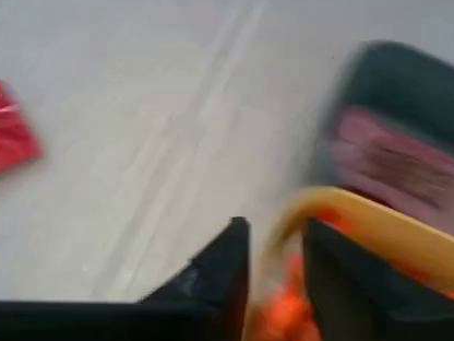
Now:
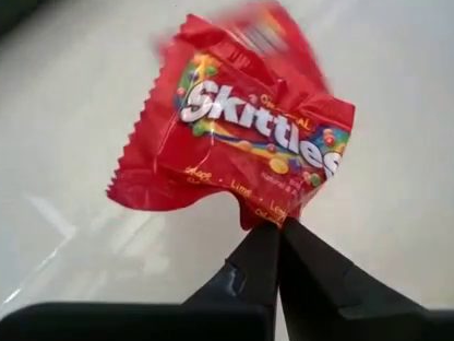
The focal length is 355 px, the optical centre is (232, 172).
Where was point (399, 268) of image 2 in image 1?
[166, 268]
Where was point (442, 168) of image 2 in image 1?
[192, 168]
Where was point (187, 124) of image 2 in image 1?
out of view
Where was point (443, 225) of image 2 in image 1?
[202, 217]
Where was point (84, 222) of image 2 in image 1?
out of view
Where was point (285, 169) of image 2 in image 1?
out of view
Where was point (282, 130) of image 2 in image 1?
out of view
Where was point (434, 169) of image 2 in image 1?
[185, 171]
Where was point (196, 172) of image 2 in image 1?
out of view
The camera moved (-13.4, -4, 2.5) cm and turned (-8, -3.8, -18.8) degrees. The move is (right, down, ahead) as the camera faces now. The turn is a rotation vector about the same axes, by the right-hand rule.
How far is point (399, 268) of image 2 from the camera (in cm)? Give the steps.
Match in image 1: (166, 268)
Lens distortion: small
Corrected for the turn = (166, 268) rotated by (8, 3.8, 18.8) degrees = (172, 195)
Parallax in x = 172 - 399 = -227 px
Pixels from centre = 172 - 232 = -60 px
Depth = (focal length · move right - pixels from centre · move ahead) / parallax = (355 · (-13.4) - (-60) · 2.5) / (-227) = (-4757 - (-150)) / (-227) = -4607 / (-227) = 20.3 cm
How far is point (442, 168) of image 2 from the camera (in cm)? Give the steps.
Match in image 1: (192, 168)
Lens distortion: small
Corrected for the turn = (192, 168) rotated by (8, 3.8, 18.8) degrees = (227, 110)
Parallax in x = 227 - 442 = -215 px
Pixels from centre = 227 - 232 = -5 px
Depth = (focal length · move right - pixels from centre · move ahead) / parallax = (355 · (-13.4) - (-5) · 2.5) / (-215) = (-4757 - (-12.5)) / (-215) = -4744.5 / (-215) = 22.1 cm
